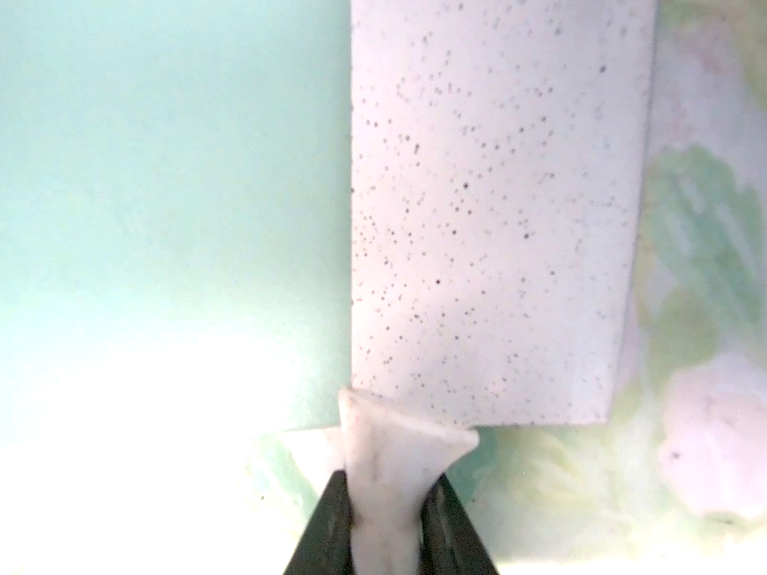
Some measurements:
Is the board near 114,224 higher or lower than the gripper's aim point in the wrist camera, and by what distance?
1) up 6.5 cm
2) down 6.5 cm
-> 1
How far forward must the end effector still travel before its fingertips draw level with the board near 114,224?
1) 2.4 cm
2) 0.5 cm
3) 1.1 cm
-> 1
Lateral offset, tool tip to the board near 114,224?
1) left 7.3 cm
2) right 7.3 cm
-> 1
